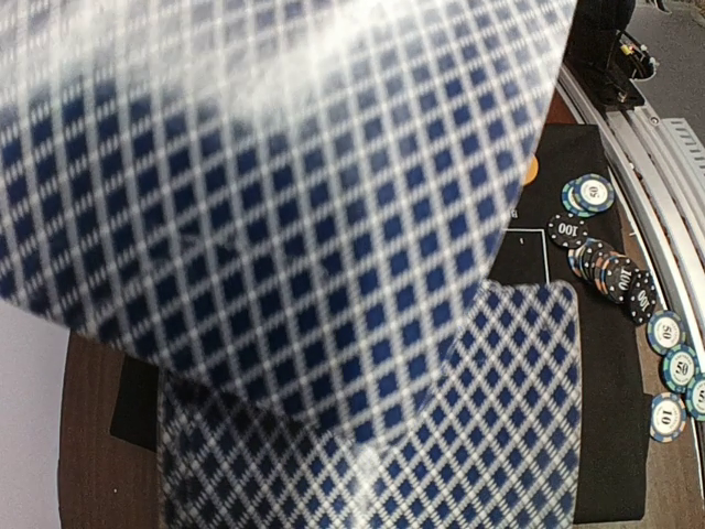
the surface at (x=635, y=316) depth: 238 mm.
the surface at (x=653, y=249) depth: 266 mm.
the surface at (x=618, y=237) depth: 274 mm.
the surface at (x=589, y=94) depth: 340 mm.
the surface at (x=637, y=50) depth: 354 mm.
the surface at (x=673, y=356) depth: 221 mm.
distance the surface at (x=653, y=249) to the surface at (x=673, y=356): 100 mm.
